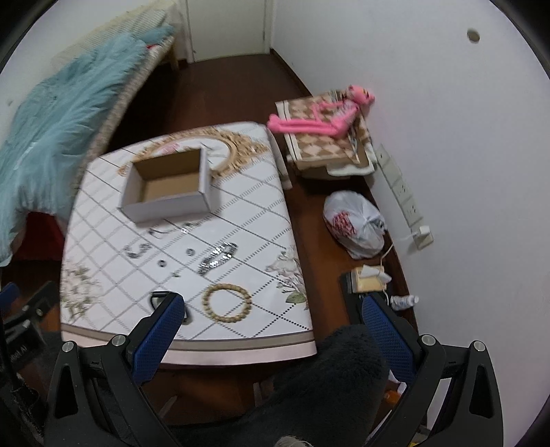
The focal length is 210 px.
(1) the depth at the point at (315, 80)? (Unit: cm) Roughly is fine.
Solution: 112 cm
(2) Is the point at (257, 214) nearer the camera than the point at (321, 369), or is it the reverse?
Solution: the point at (321, 369)
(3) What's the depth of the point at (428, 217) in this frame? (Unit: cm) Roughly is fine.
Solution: 57 cm
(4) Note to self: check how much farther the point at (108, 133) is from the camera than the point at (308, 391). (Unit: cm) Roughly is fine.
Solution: 29 cm
